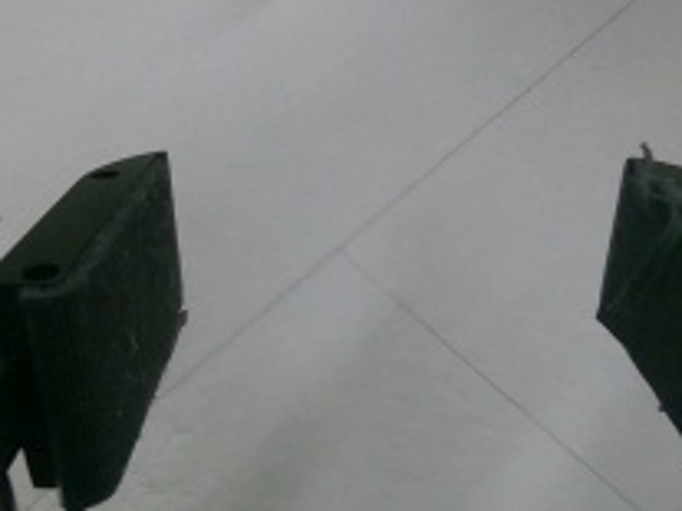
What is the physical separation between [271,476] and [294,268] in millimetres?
49

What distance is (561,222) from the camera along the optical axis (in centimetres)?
17.6

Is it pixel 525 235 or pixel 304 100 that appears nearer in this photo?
pixel 525 235

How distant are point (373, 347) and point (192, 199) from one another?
2.33 inches

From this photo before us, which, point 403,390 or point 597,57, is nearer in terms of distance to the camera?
point 403,390

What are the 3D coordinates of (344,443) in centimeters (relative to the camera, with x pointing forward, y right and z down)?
(14.7, 0.1, 3.9)

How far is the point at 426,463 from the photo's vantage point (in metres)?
0.145

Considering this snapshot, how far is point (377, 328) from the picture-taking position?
6.32 inches

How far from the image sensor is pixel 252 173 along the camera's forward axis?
183 millimetres

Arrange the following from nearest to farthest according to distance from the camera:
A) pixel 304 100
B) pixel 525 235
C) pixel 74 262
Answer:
pixel 74 262, pixel 525 235, pixel 304 100

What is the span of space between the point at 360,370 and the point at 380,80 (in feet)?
0.282

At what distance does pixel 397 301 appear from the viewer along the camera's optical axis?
0.164m

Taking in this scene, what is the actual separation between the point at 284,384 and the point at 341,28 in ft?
0.362

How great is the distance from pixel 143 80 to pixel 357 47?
6.1 cm

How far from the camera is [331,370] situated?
0.155 metres

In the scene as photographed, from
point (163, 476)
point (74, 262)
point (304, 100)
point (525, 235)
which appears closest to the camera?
point (74, 262)

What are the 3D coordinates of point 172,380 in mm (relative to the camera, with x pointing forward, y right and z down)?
(153, -36, 27)

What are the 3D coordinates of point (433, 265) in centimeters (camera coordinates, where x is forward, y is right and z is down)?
(16.9, 2.2, 0.2)

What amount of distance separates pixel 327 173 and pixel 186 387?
0.065 metres

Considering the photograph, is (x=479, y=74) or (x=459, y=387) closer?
(x=459, y=387)

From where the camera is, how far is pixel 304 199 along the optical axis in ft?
0.585

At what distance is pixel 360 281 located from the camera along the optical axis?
0.166 m

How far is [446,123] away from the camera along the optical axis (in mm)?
191
